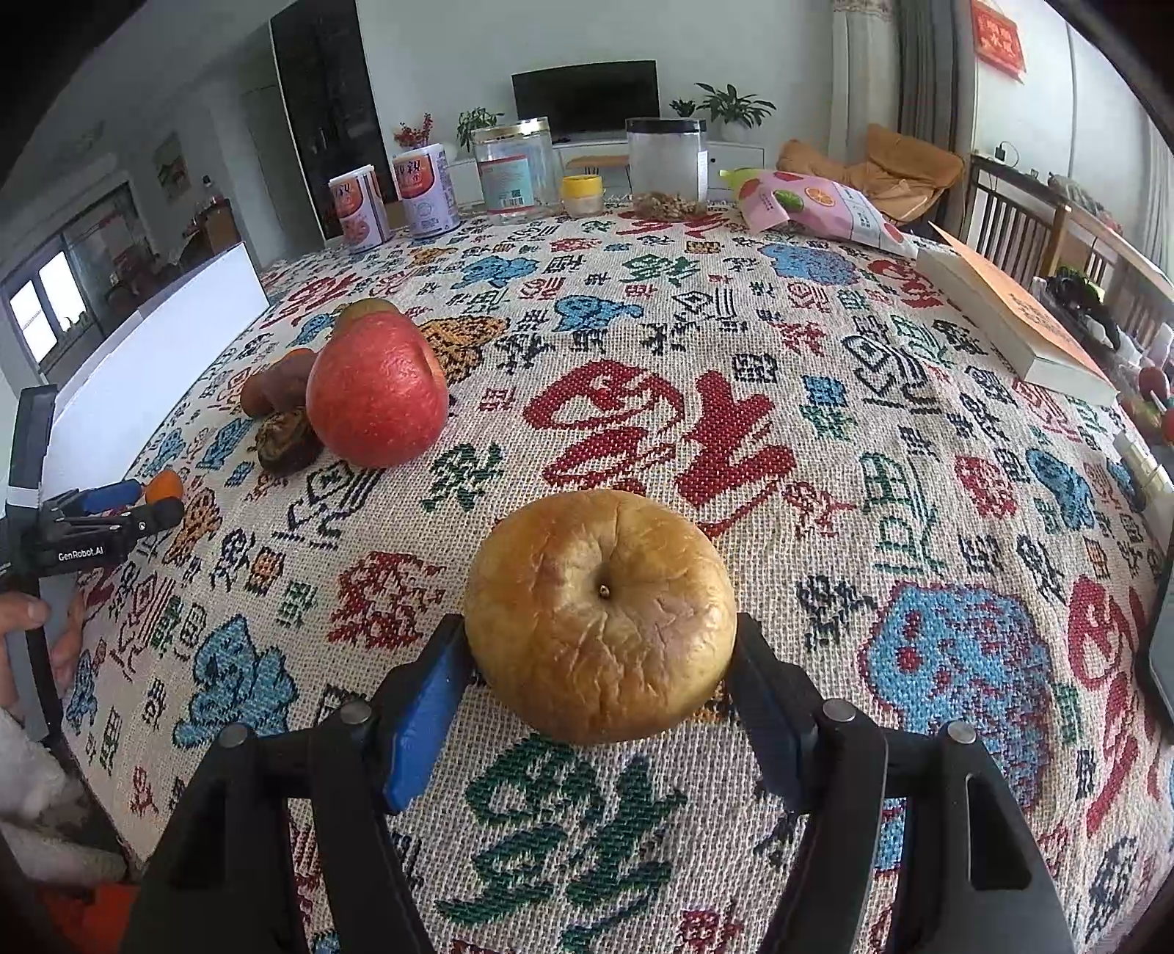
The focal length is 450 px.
<question>In a mirror-image copy of this photo, is the red apple at column 376, row 401 to the right or left of the wrinkled yellow apple at column 600, row 615? Return JSON.</question>
<answer>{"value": "right"}</answer>
<question>If the dark shrivelled fruit at column 288, row 442 were pushed to the left in the image, would it end up nearer the photo's centre? Return JSON.</question>
<answer>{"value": "no"}</answer>
<question>First claim: the dark shrivelled fruit at column 288, row 442 is closer to the camera than the wrinkled yellow apple at column 600, row 615. Second claim: the wrinkled yellow apple at column 600, row 615 is closer to the camera than the dark shrivelled fruit at column 288, row 442. Which should be rejected, the first claim or the second claim? Return JSON.</question>
<answer>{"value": "the first claim"}</answer>
<question>Starting at the sweet potato at column 277, row 382 and applying the offset to the wrinkled yellow apple at column 600, row 615 twice, on which side of the wrinkled yellow apple at column 600, row 615 do you land, right or left? Return JSON.</question>
<answer>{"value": "right"}</answer>
<question>Is the sweet potato at column 277, row 382 lost if only the right half of the frame is kept? Return JSON.</question>
<answer>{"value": "yes"}</answer>
<question>Excluding the object nearer the left edge of the view, which one remains, the jars at column 666, row 166 or the dark shrivelled fruit at column 288, row 442? Return JSON.</question>
<answer>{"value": "the jars"}</answer>
